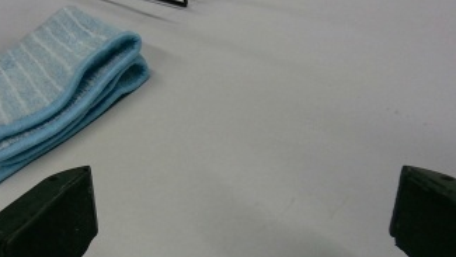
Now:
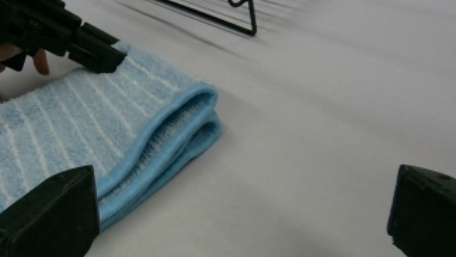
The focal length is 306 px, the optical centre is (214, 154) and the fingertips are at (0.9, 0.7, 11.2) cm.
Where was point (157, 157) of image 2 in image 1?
[91, 90]
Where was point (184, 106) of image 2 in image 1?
[115, 51]
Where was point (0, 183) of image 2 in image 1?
out of view
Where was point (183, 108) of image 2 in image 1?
[114, 54]
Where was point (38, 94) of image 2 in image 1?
out of view
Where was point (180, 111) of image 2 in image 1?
[112, 56]
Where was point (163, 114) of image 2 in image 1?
[94, 55]
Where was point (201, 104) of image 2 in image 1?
[128, 49]
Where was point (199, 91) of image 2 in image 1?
[125, 38]
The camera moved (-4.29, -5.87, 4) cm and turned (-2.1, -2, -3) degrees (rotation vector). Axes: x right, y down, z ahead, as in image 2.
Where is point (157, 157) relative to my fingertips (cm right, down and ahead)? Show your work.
In image 1: (91, 90)
Lens distortion: small
With the camera's turn undone = (91, 90) rotated by (2.1, 2, 3) degrees = (106, 73)
Parallax in y = 73 − 157 = -84 px
Pixels from centre = 73 − 154 = -81 px
Depth = (focal length × move down − pixels from centre × move ahead) / parallax = (306 × (-5.87) − (-81) × 4) / (-84) = (-1796.22 − (-324)) / (-84) = -1472.22 / (-84) = 17.5 cm
Right of the camera = (x − centre x) × depth / focal length = (157 − 214) × 17.5 / 306 = -3.3 cm
Down from the camera = (y − centre y) × depth / focal length = (157 − 154) × 17.5 / 306 = 0.2 cm
Offset = (right, down, depth) − fingertips = (-3.3, 0.2, 17.5) − (0.9, 0.7, 11.2) = (-4.2, -0.5, 6.3) cm
Would the fingertips close on that exact spot? no
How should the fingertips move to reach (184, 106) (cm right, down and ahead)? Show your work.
In image 1: (115, 51)
Lens distortion: small
With the camera's turn undone = (115, 51) rotated by (2.1, 2, 3) degrees = (131, 35)
Parallax in y = 35 − 106 = -71 px
Pixels from centre = 35 − 154 = -119 px
Depth = (focal length × move down − pixels from centre × move ahead) / parallax = (306 × (-5.87) − (-119) × 4) / (-71) = (-1796.22 − (-476)) / (-71) = -1320.22 / (-71) = 18.6 cm
Right of the camera = (x − centre x) × depth / focal length = (184 − 214) × 18.6 / 306 = -1.8 cm
Down from the camera = (y − centre y) × depth / focal length = (106 − 154) × 18.6 / 306 = -2.9 cm
Offset = (right, down, depth) − fingertips = (-1.8, -2.9, 18.6) − (0.9, 0.7, 11.2) = (-2.7, -3.6, 7.4) cm
Would the fingertips close on that exact spot? no
